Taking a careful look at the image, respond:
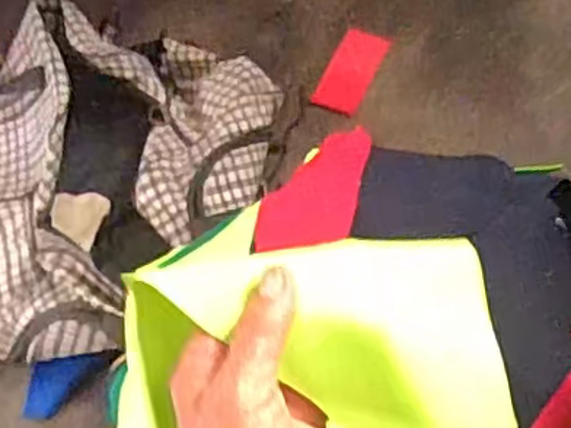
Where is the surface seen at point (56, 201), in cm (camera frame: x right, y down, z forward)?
(-27.5, -1.3, 109.0)

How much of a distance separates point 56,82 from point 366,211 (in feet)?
1.941

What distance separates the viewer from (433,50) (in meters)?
1.099

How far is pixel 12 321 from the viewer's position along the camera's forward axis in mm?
1008

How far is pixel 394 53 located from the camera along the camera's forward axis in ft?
3.626

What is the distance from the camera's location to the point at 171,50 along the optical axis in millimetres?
1119

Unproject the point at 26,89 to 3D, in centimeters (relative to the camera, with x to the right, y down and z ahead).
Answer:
(-32.4, -16.0, 115.5)

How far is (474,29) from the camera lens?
3.623 feet

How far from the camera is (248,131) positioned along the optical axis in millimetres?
1033

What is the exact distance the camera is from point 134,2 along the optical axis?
1171 millimetres

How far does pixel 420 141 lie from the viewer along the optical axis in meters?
1.052

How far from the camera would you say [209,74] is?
43.33 inches

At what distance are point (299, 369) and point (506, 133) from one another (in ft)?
2.468

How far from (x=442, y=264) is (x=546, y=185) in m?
0.319

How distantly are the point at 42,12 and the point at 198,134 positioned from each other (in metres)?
0.266

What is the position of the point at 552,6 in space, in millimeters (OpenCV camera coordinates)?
(370, -289, 1094)
